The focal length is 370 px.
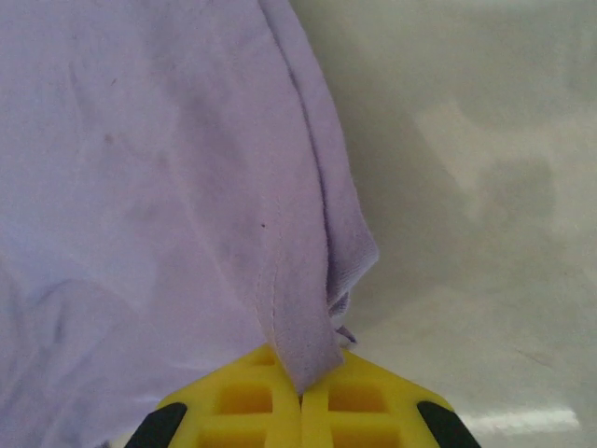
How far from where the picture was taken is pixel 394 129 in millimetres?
188

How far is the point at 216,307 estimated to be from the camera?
22.9 cm

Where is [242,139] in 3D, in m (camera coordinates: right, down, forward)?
(-0.028, -0.046, 0.196)

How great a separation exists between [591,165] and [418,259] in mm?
82

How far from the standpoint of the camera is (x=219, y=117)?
0.667ft

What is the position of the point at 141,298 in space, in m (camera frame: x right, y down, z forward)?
(-0.109, 0.052, 0.261)

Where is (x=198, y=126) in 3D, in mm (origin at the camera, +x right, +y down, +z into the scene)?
(-56, -57, 213)

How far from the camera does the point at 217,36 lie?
194mm

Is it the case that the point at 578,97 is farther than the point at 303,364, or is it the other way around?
the point at 578,97

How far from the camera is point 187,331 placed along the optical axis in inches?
9.67

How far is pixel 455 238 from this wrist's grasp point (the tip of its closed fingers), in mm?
119

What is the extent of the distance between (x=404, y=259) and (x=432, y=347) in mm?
48

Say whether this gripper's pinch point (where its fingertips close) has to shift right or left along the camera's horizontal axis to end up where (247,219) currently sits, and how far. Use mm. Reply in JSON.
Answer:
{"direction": "left", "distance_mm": 28}

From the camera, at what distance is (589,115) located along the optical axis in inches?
5.85

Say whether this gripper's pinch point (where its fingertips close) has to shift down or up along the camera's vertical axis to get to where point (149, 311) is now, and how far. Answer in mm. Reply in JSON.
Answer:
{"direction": "down", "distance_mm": 26}

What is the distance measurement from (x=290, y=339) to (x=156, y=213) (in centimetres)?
18.9

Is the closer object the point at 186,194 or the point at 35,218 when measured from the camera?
the point at 186,194

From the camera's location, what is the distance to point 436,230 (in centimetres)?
18.2

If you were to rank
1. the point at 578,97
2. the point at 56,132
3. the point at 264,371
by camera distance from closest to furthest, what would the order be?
the point at 264,371 < the point at 578,97 < the point at 56,132

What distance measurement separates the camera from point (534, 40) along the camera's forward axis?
0.155 m

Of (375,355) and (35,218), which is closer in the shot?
(375,355)

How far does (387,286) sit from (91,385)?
9.76 inches

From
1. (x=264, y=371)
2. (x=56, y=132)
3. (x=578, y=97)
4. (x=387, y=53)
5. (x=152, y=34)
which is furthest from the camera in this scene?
(x=56, y=132)

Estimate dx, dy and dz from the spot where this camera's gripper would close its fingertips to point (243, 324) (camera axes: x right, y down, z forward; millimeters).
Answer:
(-32, 24, 127)

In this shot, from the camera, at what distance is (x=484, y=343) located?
6.92 inches

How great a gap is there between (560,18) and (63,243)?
332mm

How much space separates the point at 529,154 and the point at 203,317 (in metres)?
0.200
